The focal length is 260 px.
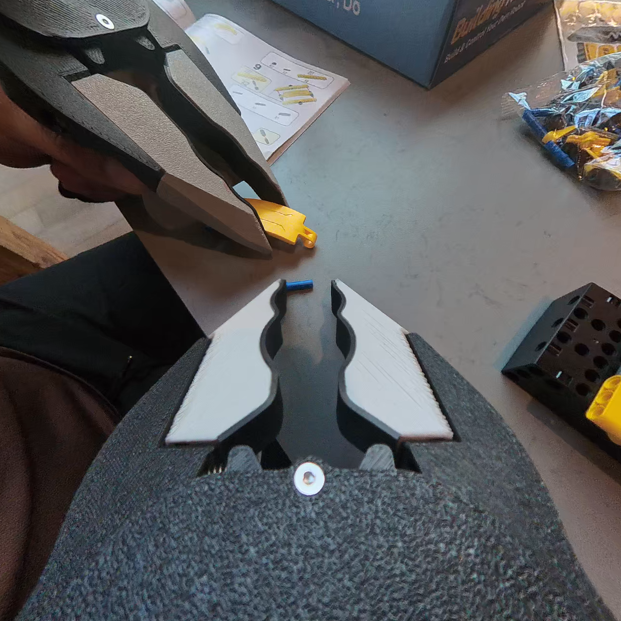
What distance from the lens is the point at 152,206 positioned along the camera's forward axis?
0.502 ft

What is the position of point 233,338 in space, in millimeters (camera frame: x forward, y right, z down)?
(94, -27, 10)

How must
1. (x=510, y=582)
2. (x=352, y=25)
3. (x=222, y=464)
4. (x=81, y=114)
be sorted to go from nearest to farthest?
(x=510, y=582), (x=222, y=464), (x=81, y=114), (x=352, y=25)

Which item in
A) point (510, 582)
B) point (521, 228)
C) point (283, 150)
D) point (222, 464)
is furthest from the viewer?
point (283, 150)

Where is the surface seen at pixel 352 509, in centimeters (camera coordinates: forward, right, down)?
(4.7, 0.8, 3.6)

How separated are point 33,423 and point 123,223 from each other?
1.123 metres

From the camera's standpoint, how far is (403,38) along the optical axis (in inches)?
8.29

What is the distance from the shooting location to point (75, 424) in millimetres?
192

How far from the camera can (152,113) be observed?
119 mm

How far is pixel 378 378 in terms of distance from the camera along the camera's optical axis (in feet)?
0.258

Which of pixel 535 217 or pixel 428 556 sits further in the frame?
pixel 535 217

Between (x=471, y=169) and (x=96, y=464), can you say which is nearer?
(x=96, y=464)

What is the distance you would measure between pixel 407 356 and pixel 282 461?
94mm

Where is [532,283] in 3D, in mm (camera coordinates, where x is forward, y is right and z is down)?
(156, 132, -16)

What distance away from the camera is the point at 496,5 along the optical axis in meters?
0.203

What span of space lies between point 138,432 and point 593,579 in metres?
0.182

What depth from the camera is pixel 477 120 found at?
0.681 ft

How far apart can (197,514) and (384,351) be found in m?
0.065

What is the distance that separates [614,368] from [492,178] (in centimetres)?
13.9

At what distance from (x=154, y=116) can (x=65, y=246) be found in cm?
127.0

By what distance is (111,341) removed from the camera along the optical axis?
0.277 m

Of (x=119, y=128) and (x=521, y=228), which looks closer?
(x=119, y=128)

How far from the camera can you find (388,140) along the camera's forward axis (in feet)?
0.671
